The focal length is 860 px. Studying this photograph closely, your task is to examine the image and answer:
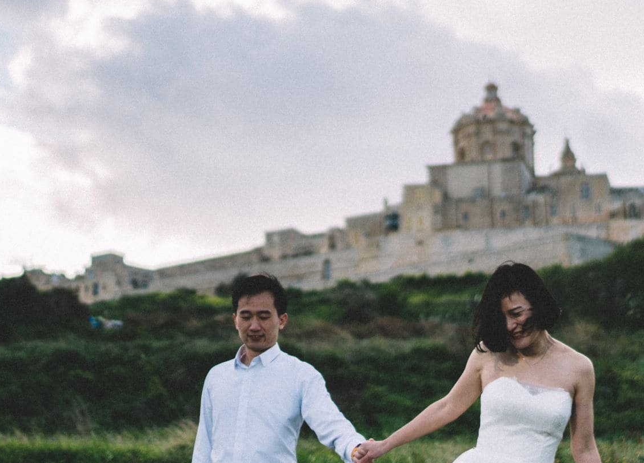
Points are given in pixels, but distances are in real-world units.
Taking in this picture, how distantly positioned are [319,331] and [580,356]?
2571 cm

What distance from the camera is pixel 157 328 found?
31076 millimetres

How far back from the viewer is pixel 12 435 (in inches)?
550

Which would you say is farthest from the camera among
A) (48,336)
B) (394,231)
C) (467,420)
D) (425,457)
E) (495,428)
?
(394,231)

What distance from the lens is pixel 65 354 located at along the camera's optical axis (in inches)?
775

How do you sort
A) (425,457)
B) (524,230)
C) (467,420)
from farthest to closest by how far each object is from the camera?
1. (524,230)
2. (467,420)
3. (425,457)

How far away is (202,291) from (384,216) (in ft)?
49.0

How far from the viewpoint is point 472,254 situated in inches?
2044

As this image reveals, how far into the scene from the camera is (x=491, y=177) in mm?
61081

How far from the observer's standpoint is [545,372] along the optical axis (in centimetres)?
369

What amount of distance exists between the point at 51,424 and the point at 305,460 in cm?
746

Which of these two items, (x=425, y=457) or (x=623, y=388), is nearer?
(x=425, y=457)

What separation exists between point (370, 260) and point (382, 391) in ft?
133

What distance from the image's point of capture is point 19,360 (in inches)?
760

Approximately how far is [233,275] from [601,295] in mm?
33764

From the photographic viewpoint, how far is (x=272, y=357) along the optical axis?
12.4 ft

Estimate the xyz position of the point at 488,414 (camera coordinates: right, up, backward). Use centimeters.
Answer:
(71, -79, -363)

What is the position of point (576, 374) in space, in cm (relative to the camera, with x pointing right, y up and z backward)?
(110, -62, -366)

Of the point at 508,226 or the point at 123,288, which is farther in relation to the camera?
the point at 123,288

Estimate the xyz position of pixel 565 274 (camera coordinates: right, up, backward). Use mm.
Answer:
(10704, -1909, -37464)

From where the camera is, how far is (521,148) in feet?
213

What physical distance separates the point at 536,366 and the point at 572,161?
64591mm
